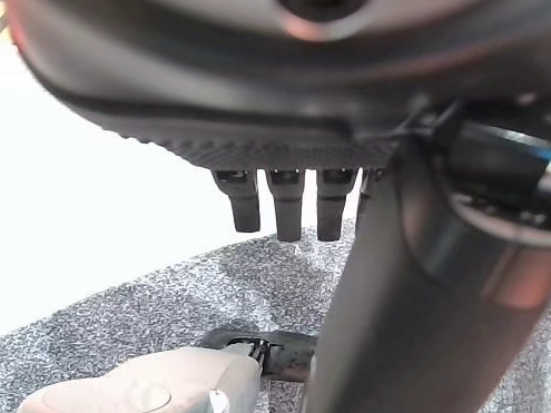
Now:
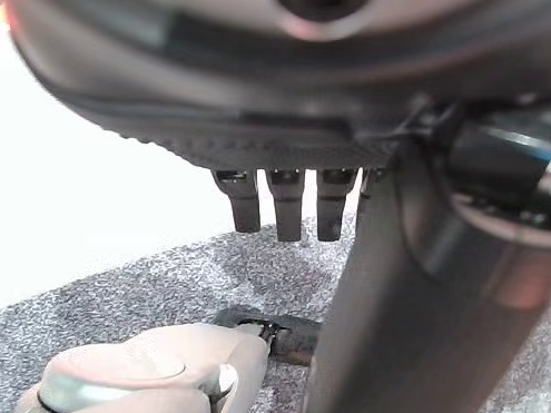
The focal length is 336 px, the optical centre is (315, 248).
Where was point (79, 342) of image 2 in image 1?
[64, 375]
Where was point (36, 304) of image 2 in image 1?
[17, 339]
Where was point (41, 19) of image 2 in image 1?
on the gripper
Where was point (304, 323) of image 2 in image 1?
[296, 338]
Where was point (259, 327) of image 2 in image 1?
[250, 346]
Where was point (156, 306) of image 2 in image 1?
[141, 332]
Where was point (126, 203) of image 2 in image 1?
[104, 227]
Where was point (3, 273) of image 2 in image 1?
out of view
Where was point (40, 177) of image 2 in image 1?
[14, 207]
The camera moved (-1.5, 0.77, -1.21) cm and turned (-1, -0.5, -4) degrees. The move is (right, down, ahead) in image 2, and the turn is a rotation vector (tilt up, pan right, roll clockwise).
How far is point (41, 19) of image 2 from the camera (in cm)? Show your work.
In image 1: it moves with the camera, so can't triangulate
Depth ≈ 4.5 cm
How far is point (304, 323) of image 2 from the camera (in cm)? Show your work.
In image 1: (296, 338)
Lens distortion: small
With the camera's turn undone = (296, 338) rotated by (1, 0.5, 4) degrees = (293, 330)
Parallax in x = 293 - 304 = -11 px
Pixels from centre = 293 - 315 = -22 px
Depth = (focal length · move right - pixels from centre · move ahead) / parallax = (336 · (-1.5) - (-22) · (-1.21)) / (-11) = (-504 - 26.62) / (-11) = -530.62 / (-11) = 48.2 cm
